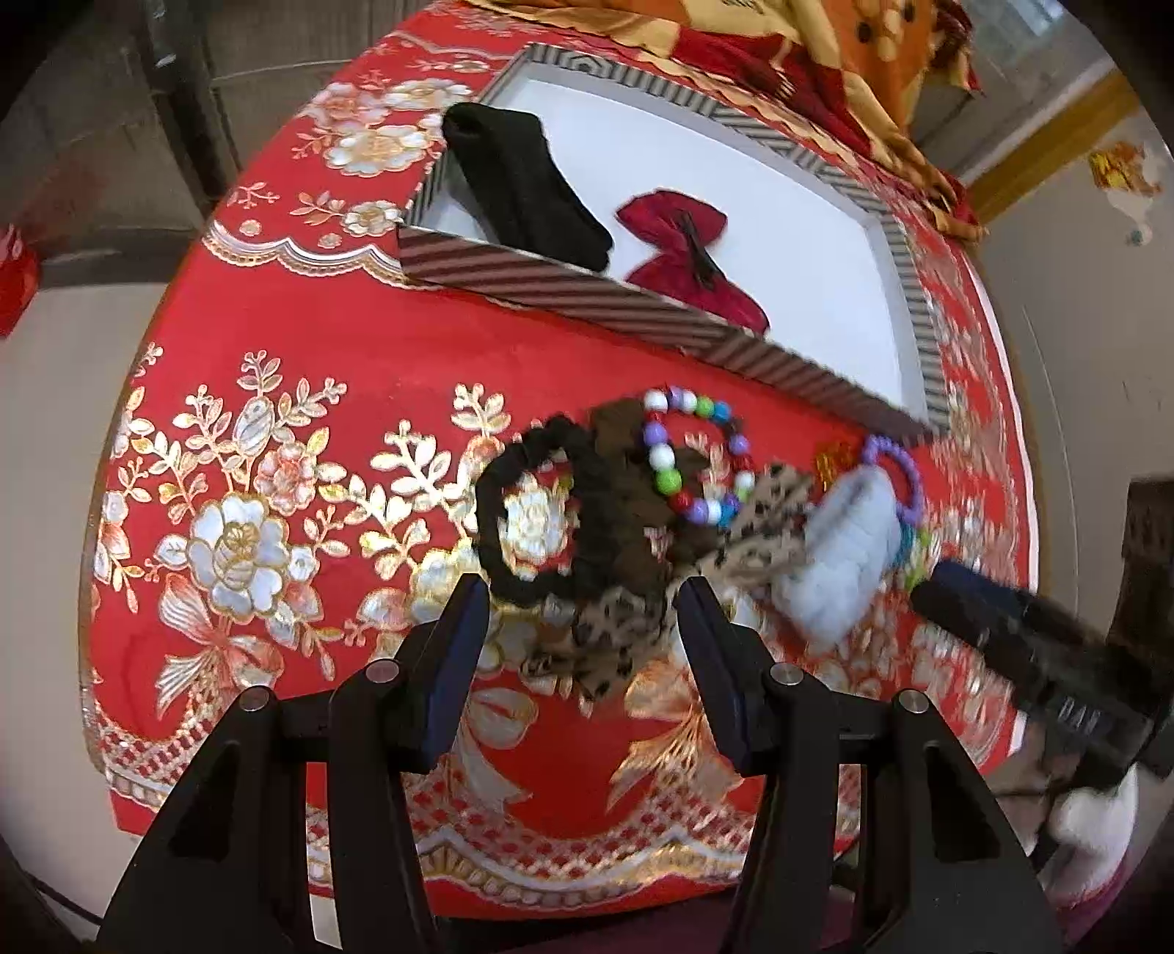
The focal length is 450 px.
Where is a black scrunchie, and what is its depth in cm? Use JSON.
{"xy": [596, 548], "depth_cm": 15.3}
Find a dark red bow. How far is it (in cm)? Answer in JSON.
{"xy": [679, 223], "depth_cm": 21.2}
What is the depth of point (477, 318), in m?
0.19
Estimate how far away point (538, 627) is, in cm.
17.0
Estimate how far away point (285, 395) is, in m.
0.16
